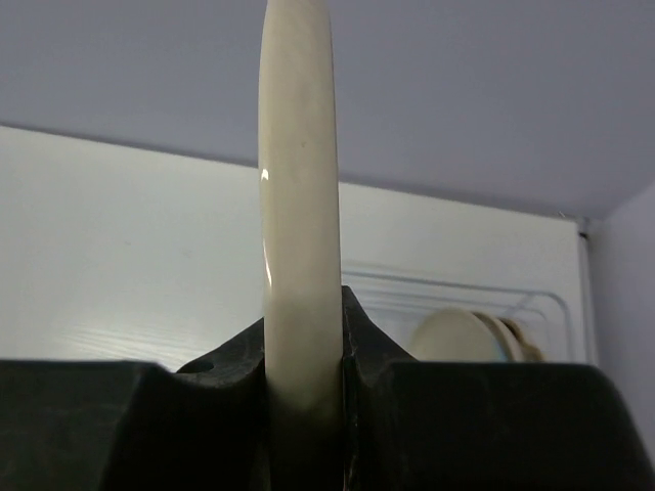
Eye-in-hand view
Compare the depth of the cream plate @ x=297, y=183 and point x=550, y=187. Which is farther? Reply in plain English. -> Of the cream plate @ x=297, y=183 and point x=550, y=187, the one with the larger depth is point x=550, y=187.
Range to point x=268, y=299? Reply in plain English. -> In camera coordinates, point x=268, y=299 has a depth of 7.9 centimetres.
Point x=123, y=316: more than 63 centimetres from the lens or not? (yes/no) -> No
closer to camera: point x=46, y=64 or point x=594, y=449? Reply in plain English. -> Of point x=46, y=64 and point x=594, y=449, the one in front from the camera's view is point x=594, y=449.
